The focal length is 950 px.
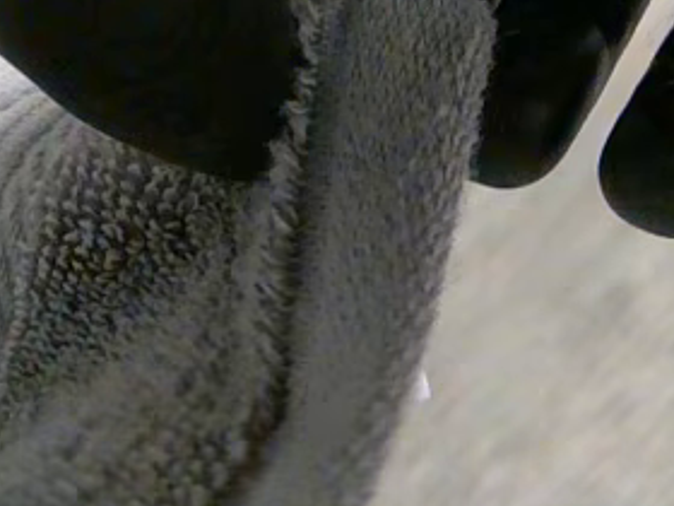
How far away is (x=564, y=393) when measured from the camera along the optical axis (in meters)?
0.591

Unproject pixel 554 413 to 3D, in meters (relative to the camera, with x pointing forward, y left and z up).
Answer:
(0.592, -0.137, -0.100)

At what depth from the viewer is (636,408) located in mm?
576

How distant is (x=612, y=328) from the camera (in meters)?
0.585

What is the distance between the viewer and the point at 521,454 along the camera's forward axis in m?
0.597

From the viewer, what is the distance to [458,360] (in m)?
0.616

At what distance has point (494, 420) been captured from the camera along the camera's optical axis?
1.984 ft

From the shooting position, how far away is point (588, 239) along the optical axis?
0.594m

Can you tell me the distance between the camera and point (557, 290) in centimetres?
59.8

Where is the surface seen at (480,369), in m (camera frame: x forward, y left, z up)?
(0.611, -0.093, -0.075)

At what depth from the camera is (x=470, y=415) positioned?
0.610m

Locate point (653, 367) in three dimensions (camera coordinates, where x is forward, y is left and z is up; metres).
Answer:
(0.575, -0.194, -0.070)
